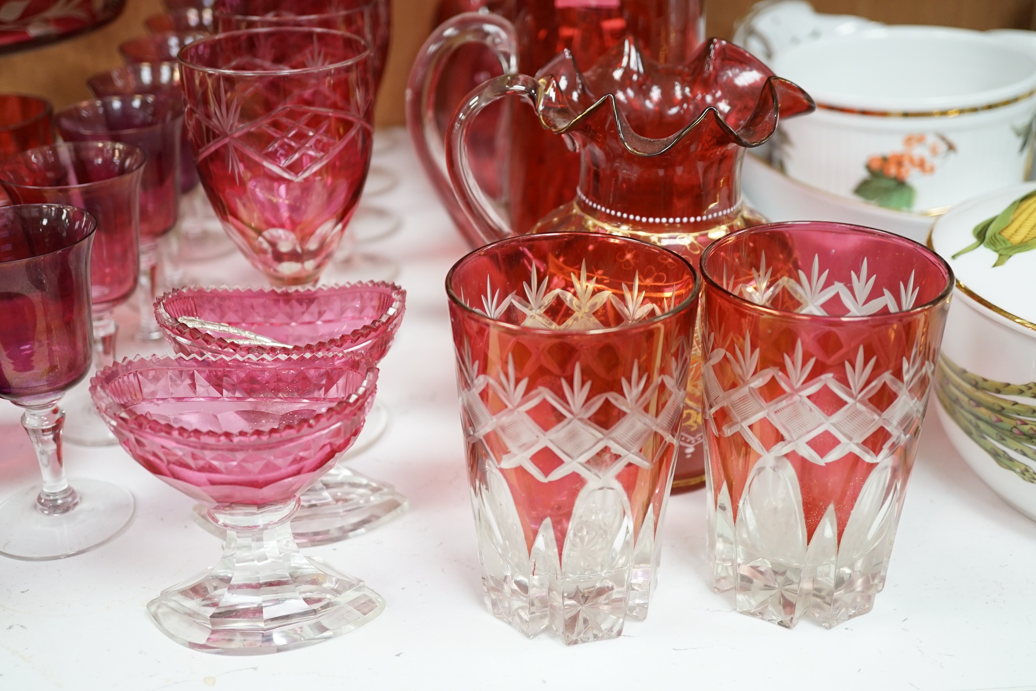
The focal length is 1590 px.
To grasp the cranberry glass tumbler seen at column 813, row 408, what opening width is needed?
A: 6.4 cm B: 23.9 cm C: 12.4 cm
A
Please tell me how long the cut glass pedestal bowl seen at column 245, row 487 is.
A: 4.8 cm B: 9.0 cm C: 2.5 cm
B
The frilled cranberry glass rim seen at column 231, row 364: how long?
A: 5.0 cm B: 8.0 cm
B
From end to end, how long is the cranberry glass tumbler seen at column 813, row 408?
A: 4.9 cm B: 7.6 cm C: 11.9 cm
C
